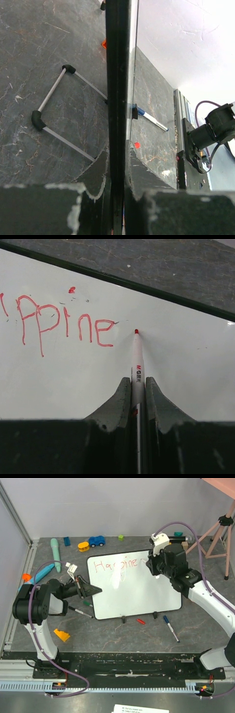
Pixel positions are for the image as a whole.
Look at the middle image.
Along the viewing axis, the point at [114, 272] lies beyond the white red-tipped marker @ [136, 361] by 11.8 inches.
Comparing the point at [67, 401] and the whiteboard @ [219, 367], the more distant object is the point at [67, 401].
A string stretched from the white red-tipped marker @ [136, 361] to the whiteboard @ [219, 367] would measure 3.0 inches.
